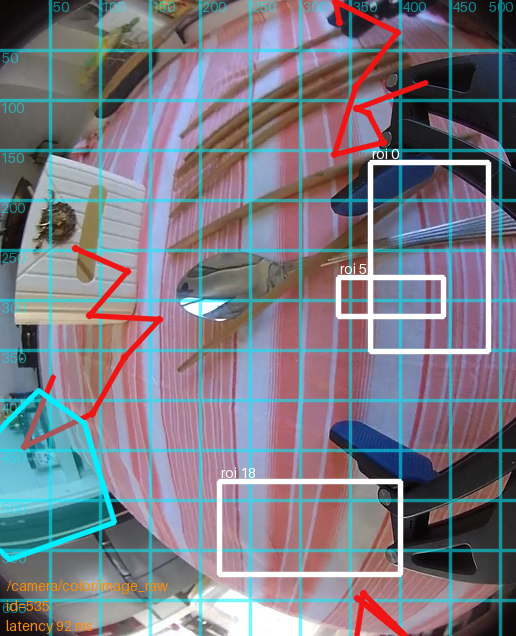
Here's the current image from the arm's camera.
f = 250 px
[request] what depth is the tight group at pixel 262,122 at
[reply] roughly 5.5 inches
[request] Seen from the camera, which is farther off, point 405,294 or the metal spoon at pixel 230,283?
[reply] the metal spoon at pixel 230,283
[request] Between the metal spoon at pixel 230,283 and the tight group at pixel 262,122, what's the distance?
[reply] roughly 5.1 inches
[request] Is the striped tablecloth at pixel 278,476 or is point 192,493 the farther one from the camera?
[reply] point 192,493
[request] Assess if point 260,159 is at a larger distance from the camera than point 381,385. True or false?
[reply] true
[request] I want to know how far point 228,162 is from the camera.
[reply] roughly 6.1 inches
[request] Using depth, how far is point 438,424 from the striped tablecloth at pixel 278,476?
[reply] roughly 4.0 inches
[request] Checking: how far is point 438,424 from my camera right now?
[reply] roughly 3.4 inches
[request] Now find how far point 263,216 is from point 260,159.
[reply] roughly 1.8 inches
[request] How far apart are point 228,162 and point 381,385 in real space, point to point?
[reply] roughly 7.0 inches
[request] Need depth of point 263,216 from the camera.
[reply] roughly 5.6 inches
